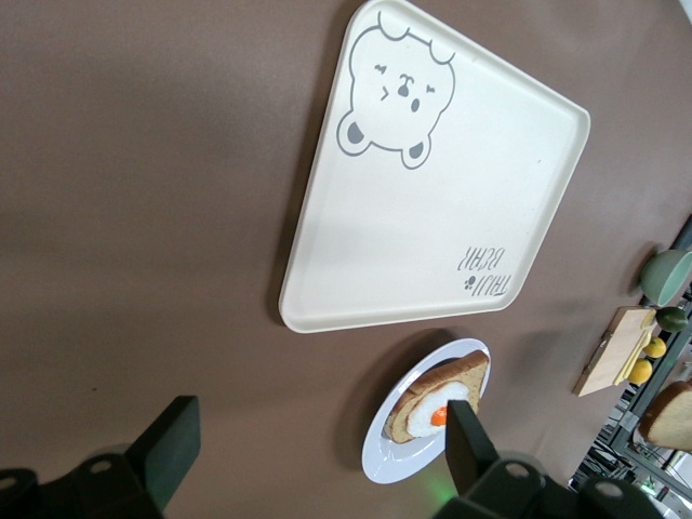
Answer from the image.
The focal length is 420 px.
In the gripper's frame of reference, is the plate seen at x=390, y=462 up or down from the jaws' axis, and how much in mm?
222 mm down
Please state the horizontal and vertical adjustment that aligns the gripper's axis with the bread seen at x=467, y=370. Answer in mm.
154 mm to the right / 97 mm down
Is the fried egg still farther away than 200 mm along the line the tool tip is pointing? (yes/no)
yes
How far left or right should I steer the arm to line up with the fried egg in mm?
105 mm to the right
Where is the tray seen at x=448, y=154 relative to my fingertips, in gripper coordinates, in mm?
102 mm to the right / 145 mm up / 241 mm forward
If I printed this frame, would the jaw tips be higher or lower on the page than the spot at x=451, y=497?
higher
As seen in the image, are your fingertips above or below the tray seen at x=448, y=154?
below
